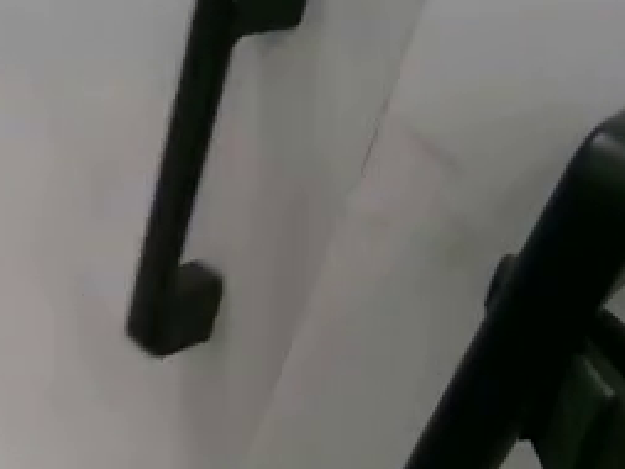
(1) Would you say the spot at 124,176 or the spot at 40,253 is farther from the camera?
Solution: spot at 40,253
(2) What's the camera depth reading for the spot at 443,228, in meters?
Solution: 0.132
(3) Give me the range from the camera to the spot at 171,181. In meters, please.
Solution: 0.147
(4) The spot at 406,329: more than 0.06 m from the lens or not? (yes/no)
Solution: Yes.
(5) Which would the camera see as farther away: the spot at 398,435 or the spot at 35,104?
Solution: spot at 35,104
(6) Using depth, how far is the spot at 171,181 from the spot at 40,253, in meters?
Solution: 0.074
